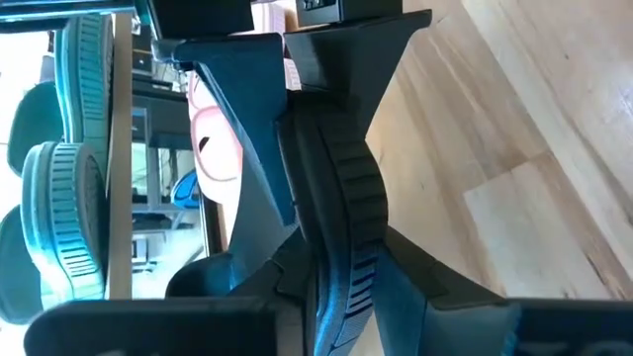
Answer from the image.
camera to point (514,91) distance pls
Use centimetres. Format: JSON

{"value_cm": 14.4}

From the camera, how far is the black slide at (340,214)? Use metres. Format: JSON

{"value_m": 0.086}

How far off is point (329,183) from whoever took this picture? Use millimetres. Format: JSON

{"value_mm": 87}

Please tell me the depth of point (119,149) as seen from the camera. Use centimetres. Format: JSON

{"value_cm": 22.3}

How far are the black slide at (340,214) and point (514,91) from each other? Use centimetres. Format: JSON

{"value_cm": 11.3}

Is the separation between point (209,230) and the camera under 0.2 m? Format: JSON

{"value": false}

